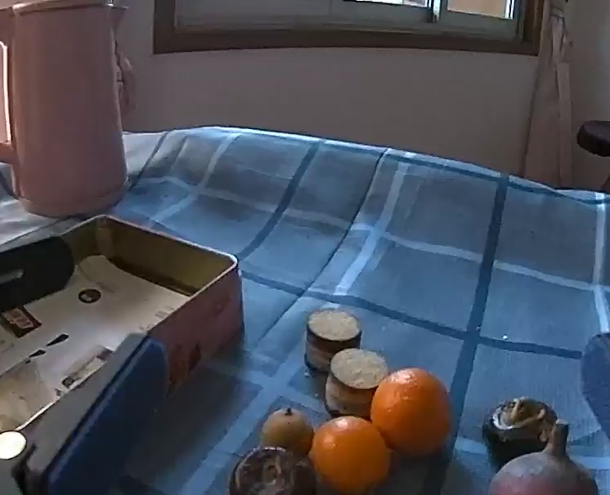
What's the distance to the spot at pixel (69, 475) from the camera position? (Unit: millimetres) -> Somewhere near 72 millimetres.
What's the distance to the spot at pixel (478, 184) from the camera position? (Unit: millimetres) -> Somewhere near 474 millimetres.
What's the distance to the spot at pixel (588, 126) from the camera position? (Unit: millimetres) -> Somewhere near 1913 millimetres.
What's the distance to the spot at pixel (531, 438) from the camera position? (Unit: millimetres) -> Somewhere near 224 millimetres.
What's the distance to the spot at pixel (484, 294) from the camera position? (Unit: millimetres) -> Somewhere near 386 millimetres.
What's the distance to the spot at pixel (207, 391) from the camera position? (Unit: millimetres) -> Somewhere near 288 millimetres.
